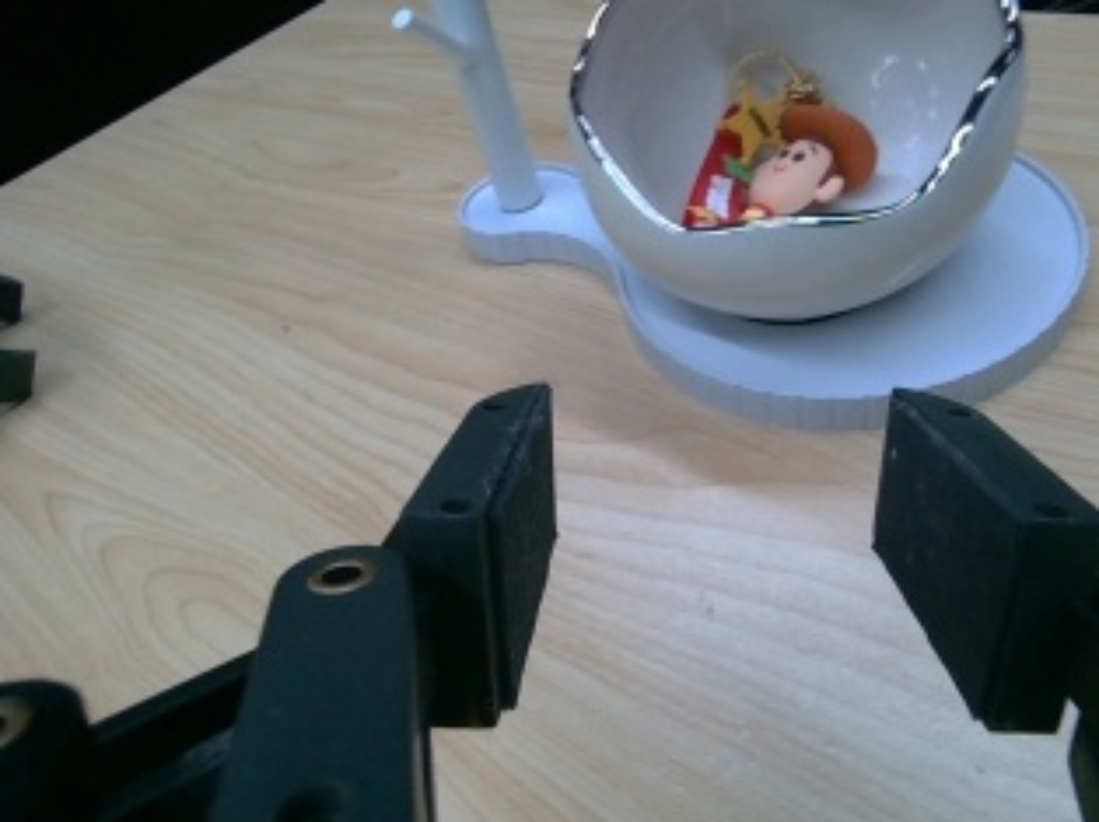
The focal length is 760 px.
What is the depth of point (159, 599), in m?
0.24
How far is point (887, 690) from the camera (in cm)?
18.5
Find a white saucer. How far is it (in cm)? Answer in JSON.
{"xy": [950, 341], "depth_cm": 23.9}
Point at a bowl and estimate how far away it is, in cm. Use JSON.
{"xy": [911, 61], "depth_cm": 25.8}
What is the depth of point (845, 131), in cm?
26.4
